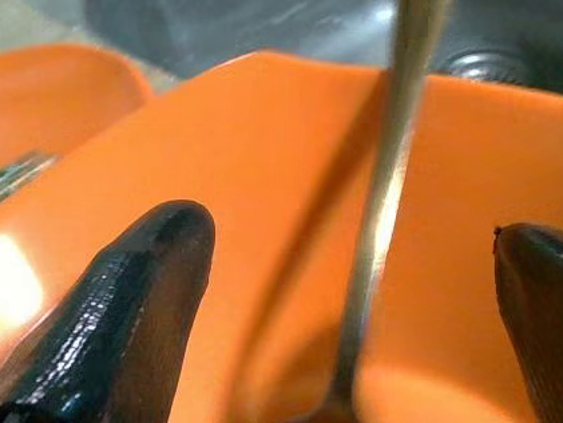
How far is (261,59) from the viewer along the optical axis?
0.133 m

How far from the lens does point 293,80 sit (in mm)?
133

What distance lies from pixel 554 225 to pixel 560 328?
0.045m

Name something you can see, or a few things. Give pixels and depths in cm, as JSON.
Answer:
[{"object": "spoon", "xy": [387, 214], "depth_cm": 12.9}]

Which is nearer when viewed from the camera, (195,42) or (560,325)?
(560,325)

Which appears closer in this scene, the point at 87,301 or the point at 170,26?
the point at 87,301

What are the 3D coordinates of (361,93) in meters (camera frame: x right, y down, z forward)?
(0.019, -0.028, 0.128)

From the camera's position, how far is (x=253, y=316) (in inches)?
5.61

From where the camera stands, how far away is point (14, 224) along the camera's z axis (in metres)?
0.119

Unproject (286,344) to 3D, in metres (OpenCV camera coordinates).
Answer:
(0.001, 0.035, 0.145)

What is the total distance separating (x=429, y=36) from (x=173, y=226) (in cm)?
7.1

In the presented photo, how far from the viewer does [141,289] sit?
7.1 centimetres

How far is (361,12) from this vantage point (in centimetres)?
58.5

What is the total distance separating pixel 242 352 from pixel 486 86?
0.087 metres

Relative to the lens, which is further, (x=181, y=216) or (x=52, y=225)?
(x=52, y=225)

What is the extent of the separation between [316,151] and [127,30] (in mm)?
270

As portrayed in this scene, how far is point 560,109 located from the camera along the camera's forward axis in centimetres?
11.0

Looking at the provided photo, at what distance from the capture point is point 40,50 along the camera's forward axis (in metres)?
0.265
